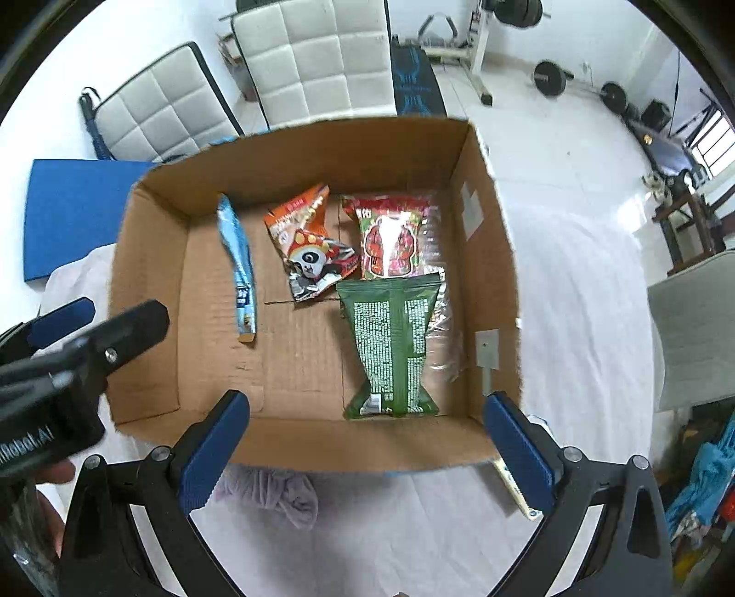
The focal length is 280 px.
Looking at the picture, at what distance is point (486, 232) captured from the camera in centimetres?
16.9

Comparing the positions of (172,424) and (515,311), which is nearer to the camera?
(515,311)

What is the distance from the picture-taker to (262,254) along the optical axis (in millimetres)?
255

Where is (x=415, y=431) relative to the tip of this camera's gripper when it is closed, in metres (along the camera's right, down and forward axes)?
(0.034, 0.054, 0.055)

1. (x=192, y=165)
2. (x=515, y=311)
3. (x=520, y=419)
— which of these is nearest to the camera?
(x=520, y=419)

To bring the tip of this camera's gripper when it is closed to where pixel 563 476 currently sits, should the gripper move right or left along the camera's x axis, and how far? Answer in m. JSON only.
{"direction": "right", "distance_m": 0.052}

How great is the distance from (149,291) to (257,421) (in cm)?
16.2

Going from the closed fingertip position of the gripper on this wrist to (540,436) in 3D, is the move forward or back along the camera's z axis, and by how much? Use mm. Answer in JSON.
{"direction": "back", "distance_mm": 62}

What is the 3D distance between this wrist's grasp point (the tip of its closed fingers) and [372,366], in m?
0.08

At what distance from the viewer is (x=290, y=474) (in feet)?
0.70

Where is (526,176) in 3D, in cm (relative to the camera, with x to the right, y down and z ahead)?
(75.1, -60.3, 105.8)

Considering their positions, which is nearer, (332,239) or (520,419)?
(520,419)

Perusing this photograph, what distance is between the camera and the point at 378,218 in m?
0.23

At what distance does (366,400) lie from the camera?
213mm

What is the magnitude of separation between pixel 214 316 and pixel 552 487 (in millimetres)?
284

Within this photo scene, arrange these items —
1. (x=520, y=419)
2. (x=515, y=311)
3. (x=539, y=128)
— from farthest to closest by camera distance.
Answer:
(x=539, y=128)
(x=515, y=311)
(x=520, y=419)

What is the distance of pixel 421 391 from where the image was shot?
20.9 centimetres

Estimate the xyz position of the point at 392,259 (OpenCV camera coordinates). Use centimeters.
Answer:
(2.1, -3.6, 21.9)

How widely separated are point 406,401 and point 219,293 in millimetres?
202

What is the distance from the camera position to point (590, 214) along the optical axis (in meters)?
1.01

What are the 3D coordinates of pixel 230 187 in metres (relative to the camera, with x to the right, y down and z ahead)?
(-0.128, -0.111, 0.228)

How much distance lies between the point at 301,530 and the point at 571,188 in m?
1.59

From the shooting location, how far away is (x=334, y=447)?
0.17 m

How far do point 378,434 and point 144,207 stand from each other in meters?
0.29

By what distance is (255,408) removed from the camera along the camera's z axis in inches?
9.09

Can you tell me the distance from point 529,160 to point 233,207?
4.570 ft
